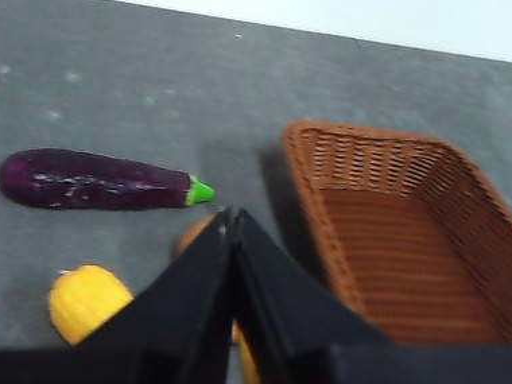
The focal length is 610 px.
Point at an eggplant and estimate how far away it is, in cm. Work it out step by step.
Position in the image: (43, 178)
Endpoints: (106, 156), (106, 208)
Apparent span = 208 - 156 = 52 px
Real span ~ 4.0 cm
Distance = focal length * real span / apparent span = 610 * 4.0 / 52 = 46.9 cm
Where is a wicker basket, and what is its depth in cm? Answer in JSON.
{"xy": [425, 249], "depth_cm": 54.3}
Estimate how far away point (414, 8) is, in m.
0.91
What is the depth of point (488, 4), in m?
0.93
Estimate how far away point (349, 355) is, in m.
0.06
